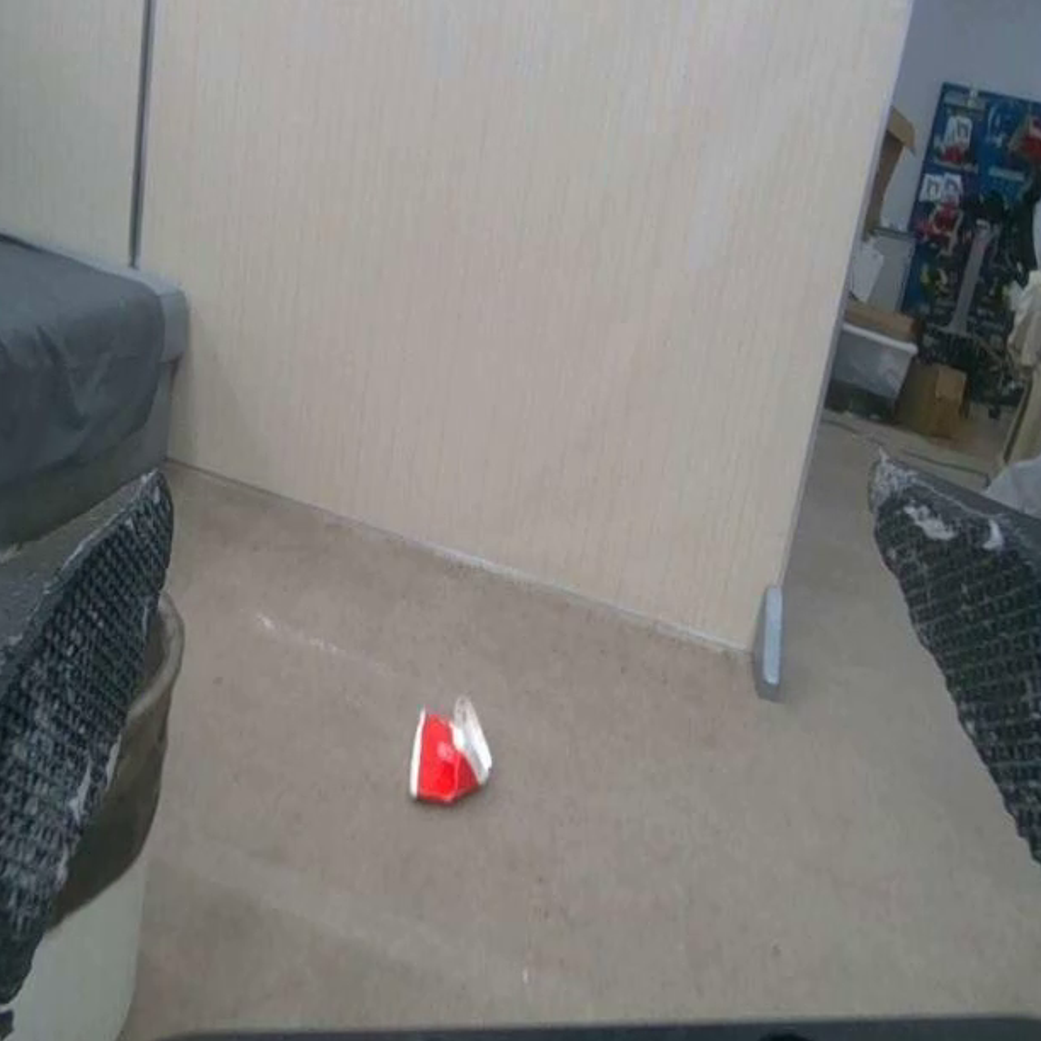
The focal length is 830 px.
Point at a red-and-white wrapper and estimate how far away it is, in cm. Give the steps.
Pixel: (453, 750)
Opposite edges: (412, 750), (489, 750)
Size in the image = 489 - 412 = 77 px
True size ≈ 10.1 cm
Depth = focal length * true size / size in the image = 830 * 10.1 / 77 = 108.9 cm
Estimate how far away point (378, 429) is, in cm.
161.6
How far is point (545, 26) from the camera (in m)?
1.344
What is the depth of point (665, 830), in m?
1.068
